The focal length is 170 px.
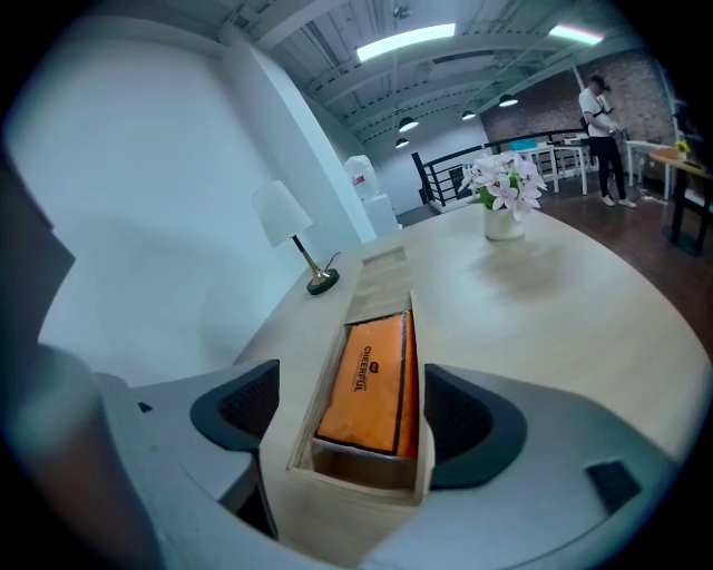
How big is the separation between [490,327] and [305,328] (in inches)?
16.18

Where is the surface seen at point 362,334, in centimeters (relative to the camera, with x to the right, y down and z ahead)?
(1.0, 6.7, 21.4)

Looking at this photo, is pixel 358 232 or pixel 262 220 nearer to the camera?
pixel 262 220

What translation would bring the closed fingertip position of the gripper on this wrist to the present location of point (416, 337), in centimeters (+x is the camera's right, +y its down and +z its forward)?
(7.3, 0.6, 6.3)

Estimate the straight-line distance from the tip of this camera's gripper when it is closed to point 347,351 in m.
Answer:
0.101

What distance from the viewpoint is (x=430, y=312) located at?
29.0 cm

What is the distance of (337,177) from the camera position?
42.27 inches

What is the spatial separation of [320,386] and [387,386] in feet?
0.256

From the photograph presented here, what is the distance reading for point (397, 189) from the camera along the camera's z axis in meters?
4.657

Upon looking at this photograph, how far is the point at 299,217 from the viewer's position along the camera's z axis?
0.481 m

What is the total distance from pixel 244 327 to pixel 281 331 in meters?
0.172

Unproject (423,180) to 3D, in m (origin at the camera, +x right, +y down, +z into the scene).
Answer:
(1.534, -2.274, 3.255)

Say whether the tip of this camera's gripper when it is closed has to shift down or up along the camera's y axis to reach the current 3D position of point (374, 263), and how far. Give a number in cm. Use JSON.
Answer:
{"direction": "up", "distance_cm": 10.0}

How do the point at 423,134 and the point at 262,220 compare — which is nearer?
the point at 262,220

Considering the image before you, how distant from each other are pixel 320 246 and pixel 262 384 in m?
1.148

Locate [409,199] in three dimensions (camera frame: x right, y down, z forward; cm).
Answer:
(166.3, -254.1, 469.4)

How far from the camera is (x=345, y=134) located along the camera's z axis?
338.8 centimetres

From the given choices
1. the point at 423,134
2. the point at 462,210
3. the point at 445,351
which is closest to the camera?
the point at 445,351

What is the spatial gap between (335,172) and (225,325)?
117.1cm

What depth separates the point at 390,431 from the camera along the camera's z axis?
10.8cm

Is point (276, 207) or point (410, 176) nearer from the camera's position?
point (276, 207)

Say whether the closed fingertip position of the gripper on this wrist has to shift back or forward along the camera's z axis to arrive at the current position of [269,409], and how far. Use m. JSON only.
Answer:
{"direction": "back", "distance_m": 0.041}

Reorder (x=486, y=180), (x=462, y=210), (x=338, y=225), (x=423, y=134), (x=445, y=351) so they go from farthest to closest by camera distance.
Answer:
(x=423, y=134) → (x=338, y=225) → (x=462, y=210) → (x=486, y=180) → (x=445, y=351)

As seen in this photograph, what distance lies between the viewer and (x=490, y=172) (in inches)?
10.51

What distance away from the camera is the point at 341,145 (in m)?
2.810

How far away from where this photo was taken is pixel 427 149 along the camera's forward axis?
3.896 m

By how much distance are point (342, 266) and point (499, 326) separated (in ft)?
1.880
